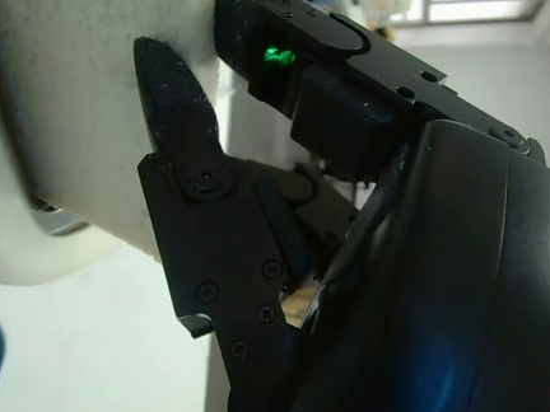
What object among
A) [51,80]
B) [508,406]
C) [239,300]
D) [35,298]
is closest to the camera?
[508,406]

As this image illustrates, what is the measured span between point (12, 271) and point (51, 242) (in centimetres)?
1.6

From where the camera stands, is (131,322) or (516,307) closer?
(516,307)

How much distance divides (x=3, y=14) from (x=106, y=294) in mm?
319

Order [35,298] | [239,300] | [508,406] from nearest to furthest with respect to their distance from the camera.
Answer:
[508,406] → [239,300] → [35,298]

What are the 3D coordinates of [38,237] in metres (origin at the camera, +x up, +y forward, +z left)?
(-0.011, 0.143, 0.083)

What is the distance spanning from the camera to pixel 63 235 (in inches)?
6.05

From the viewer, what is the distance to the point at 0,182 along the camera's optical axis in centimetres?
12.9

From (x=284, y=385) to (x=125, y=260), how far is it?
0.375 meters

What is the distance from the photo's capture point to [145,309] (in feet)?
1.457

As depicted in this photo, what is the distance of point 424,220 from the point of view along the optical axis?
0.059 metres

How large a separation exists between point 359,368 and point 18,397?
1.143 feet

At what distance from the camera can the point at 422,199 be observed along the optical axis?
2.41 inches

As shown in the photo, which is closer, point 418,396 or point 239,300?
point 418,396

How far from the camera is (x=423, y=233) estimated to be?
58mm

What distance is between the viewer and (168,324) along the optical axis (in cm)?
49.0

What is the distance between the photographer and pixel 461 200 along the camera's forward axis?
62 millimetres

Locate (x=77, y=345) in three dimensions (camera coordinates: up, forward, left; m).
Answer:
(-0.124, 0.356, 0.175)

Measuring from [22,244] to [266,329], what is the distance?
10.9 cm

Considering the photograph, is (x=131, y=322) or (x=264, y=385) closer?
(x=264, y=385)

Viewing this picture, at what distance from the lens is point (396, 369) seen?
5.1 cm

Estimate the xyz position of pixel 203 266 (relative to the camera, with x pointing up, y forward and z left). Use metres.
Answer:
(-0.012, 0.075, 0.014)

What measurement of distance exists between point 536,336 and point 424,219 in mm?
23
